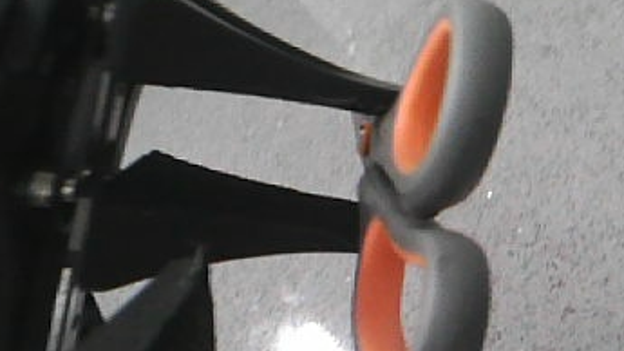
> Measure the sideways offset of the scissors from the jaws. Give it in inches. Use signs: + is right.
-0.1
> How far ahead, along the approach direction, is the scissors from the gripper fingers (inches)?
1.7
